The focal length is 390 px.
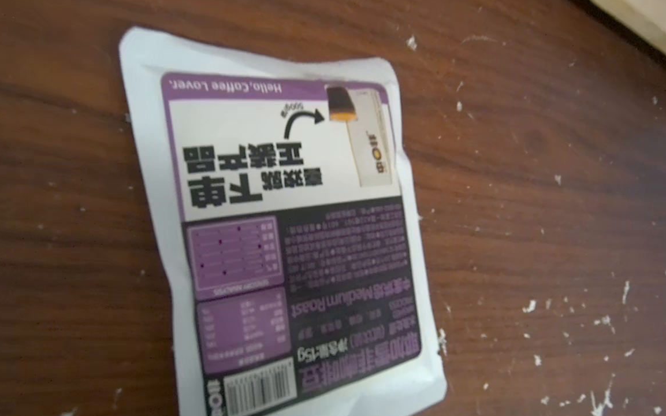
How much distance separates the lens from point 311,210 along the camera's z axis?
12.7cm

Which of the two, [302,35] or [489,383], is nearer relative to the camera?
[302,35]

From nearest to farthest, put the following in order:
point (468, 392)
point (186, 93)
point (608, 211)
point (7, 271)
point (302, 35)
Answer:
point (7, 271) → point (186, 93) → point (302, 35) → point (468, 392) → point (608, 211)

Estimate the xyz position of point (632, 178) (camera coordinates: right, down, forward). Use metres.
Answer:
(0.174, -0.017, 0.250)

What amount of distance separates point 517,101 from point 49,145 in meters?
0.20

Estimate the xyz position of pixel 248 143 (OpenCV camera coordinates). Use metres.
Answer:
(-0.027, -0.018, 0.117)

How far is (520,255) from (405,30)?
0.359 ft

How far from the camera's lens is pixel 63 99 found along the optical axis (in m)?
0.10

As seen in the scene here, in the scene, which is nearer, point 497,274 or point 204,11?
point 204,11

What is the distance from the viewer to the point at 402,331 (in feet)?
0.47

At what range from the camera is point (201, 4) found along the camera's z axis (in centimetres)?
11.9

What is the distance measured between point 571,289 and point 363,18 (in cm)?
16.3

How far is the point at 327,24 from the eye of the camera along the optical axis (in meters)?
0.14

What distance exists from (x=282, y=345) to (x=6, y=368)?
72mm

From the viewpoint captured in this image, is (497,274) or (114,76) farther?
(497,274)

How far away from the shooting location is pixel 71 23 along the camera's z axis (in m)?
0.10

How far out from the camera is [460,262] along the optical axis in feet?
0.56

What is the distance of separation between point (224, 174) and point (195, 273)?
0.092 feet

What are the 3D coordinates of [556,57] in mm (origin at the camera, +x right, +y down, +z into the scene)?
(115, -74, 218)

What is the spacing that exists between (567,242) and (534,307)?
0.04 m

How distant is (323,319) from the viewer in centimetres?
12.7

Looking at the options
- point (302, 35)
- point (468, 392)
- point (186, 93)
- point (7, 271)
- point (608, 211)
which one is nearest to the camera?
point (7, 271)

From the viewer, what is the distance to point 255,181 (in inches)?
4.62
